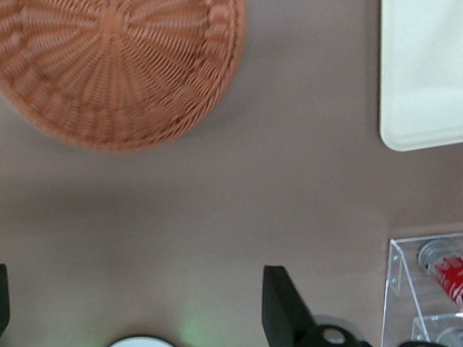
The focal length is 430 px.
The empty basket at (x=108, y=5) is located 38.9 cm from the end effector's fingertips.
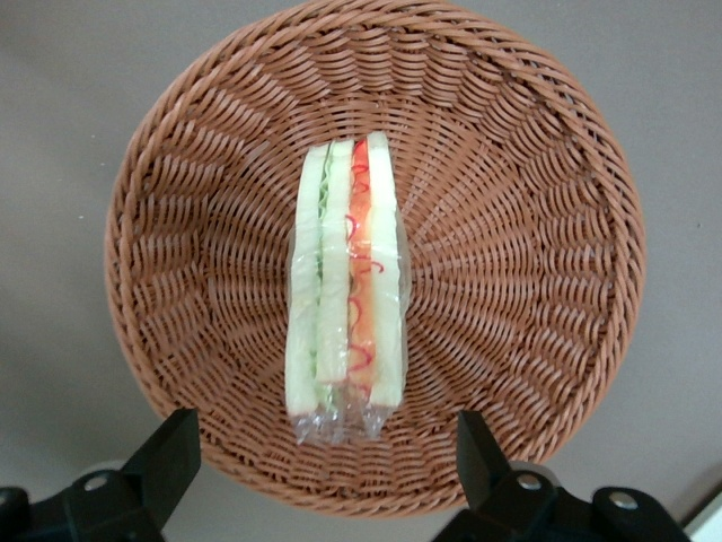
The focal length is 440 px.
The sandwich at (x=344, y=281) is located 5.8 cm from the end effector's fingertips.
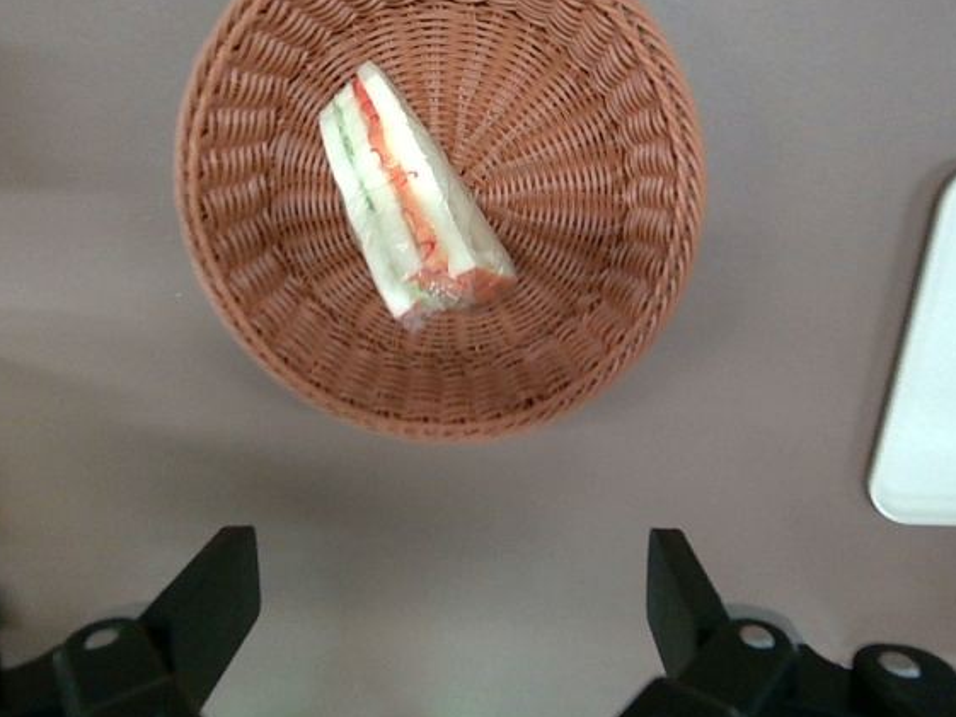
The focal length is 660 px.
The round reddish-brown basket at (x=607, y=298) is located 26.7 cm from the end effector's fingertips.
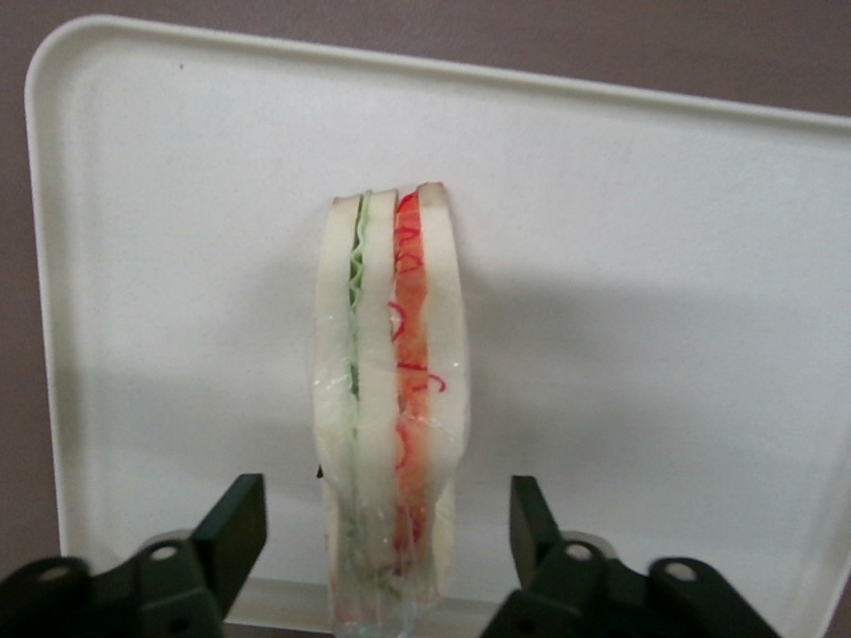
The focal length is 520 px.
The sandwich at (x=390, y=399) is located 3.2 cm from the end effector's fingertips.
